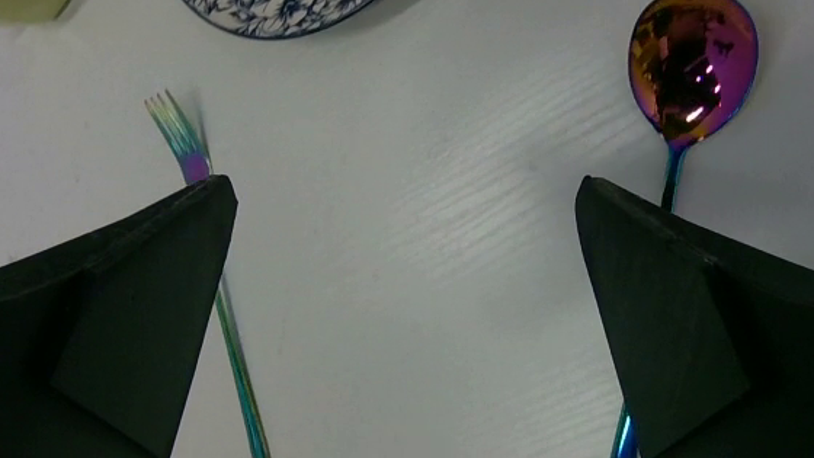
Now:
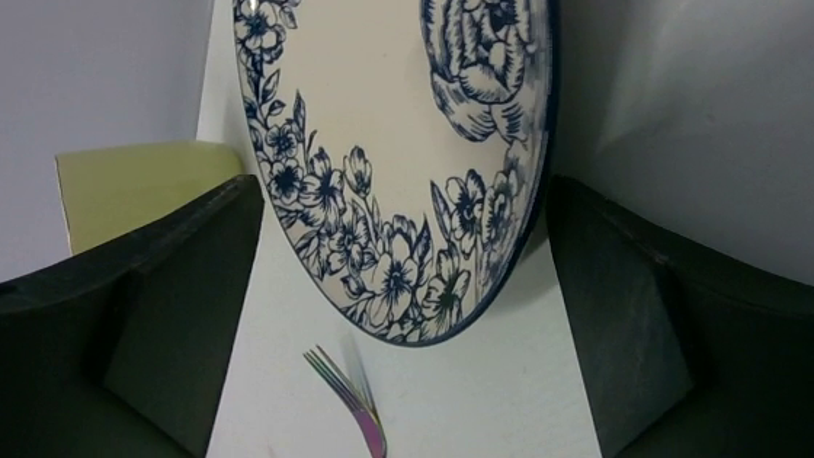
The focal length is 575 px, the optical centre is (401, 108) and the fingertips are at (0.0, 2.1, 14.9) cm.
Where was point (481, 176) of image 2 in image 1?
out of view
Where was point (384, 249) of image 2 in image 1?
out of view
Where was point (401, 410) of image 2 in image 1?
[238, 141]
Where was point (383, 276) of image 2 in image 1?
[275, 7]
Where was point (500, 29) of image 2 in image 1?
out of view
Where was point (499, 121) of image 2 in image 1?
out of view
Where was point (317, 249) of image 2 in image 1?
out of view
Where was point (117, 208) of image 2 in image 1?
out of view
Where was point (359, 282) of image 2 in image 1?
[249, 13]
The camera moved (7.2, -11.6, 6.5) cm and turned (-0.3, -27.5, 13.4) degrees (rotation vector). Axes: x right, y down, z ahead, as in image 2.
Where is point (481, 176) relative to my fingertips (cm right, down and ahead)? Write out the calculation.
Match in image 1: out of view, so can't triangulate
Depth: about 17.0 cm
Right of the camera = (x - centre x) * depth / focal length = (481 - 401) * 17.0 / 575 = 2.4 cm
Down from the camera = (y - centre y) * depth / focal length = (176 - 108) * 17.0 / 575 = 2.0 cm
From the fingertips = (right, down, depth) - fingertips = (2.4, 2.0, 17.0) - (0.0, 2.1, 14.9) = (2.4, -0.1, 2.1) cm
If I closed now, would that point be between the fingertips? maybe
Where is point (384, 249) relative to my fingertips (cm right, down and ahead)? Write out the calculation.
Match in image 1: out of view, so can't triangulate
Depth: about 22.4 cm
Right of the camera = (x - centre x) * depth / focal length = (384 - 401) * 22.4 / 575 = -0.7 cm
Down from the camera = (y - centre y) * depth / focal length = (249 - 108) * 22.4 / 575 = 5.5 cm
From the fingertips = (right, down, depth) - fingertips = (-0.7, 5.5, 22.4) - (0.0, 2.1, 14.9) = (-0.7, 3.4, 7.5) cm
If I closed now, would that point be between the fingertips? no
